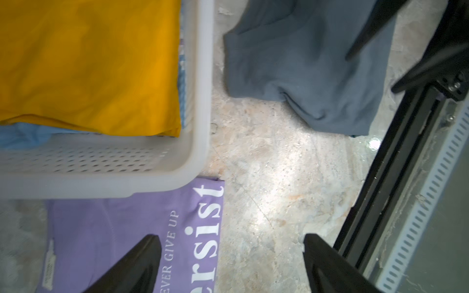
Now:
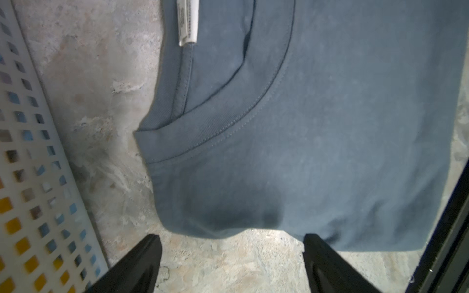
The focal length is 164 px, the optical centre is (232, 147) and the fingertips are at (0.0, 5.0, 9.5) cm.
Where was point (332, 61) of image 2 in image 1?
[331, 23]
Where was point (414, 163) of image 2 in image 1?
[365, 86]
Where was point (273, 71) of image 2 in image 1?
[304, 19]
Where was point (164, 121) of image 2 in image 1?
[244, 30]
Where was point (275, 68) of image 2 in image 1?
[305, 18]
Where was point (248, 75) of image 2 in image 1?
[292, 18]
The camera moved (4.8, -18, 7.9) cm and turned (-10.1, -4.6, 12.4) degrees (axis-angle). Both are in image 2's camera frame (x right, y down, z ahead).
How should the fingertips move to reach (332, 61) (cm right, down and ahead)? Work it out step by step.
Same point in image 1: (331, 23)
Lens distortion: small, but non-square pixels can throw off triangulation
Estimated depth ≈ 11.7 cm
Right of the camera ≈ 7.2 cm
Down from the camera ≈ -5.8 cm
Offset = (right, down, depth) - fingertips = (7.2, -5.8, 11.7) - (0.0, 5.0, 9.5) = (7.2, -10.8, 2.2) cm
Between the fingers? no
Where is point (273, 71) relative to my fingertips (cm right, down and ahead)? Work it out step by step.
Same point in image 1: (304, 19)
Lens distortion: small, but non-square pixels can throw off triangulation
Estimated depth ≈ 11.4 cm
Right of the camera ≈ 2.9 cm
Down from the camera ≈ -5.0 cm
Offset = (right, down, depth) - fingertips = (2.9, -5.0, 11.4) - (0.0, 5.0, 9.5) = (2.9, -10.0, 1.9) cm
Between the fingers? no
